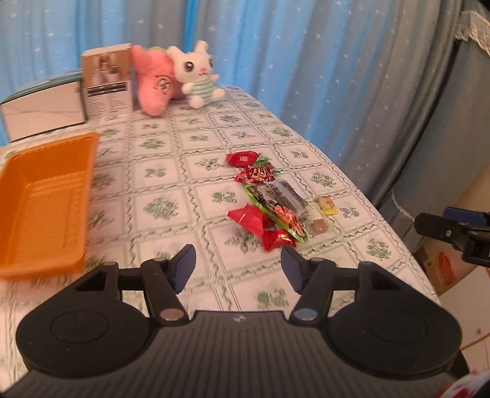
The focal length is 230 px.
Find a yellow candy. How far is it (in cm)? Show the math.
Position in the image: (327, 206)
Endpoints: (319, 196), (333, 215)
Apparent span = √((333 − 319)² + (215 − 196)²) = 24 px
Physical span ≈ 4.0 cm
Distance from the camera = focal length × physical span / apparent span = 230 × 4.0 / 24 = 38.3 cm
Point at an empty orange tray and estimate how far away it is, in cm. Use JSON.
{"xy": [43, 208], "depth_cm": 28.1}
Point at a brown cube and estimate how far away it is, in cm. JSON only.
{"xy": [318, 227], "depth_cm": 32.5}
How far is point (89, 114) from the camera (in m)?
0.495
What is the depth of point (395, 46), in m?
0.703
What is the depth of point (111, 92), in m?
0.485
